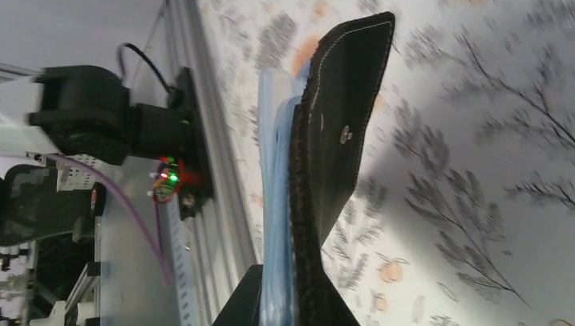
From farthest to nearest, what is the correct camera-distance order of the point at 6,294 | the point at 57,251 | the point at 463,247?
the point at 57,251
the point at 6,294
the point at 463,247

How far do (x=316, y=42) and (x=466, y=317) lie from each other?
0.658ft

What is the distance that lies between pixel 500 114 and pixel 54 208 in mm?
2227

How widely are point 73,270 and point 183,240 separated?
2.418 meters

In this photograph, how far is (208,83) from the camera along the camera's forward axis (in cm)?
41.1

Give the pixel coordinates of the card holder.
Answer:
[338, 141]

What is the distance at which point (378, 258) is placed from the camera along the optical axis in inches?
7.68

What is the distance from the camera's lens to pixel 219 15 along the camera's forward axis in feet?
1.343

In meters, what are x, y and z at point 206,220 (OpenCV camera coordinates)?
(-0.086, 0.061, 0.364)

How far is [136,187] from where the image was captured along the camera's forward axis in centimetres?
57.3

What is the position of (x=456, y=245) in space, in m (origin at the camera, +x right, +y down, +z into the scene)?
(0.079, 0.038, 0.162)

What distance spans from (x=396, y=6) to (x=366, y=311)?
18.0 cm

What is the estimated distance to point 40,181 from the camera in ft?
6.403

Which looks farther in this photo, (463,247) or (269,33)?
(269,33)

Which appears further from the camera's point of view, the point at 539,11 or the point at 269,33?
the point at 269,33

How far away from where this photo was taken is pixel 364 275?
20.1cm

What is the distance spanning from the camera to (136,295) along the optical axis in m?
0.508

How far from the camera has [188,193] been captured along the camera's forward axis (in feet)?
1.268
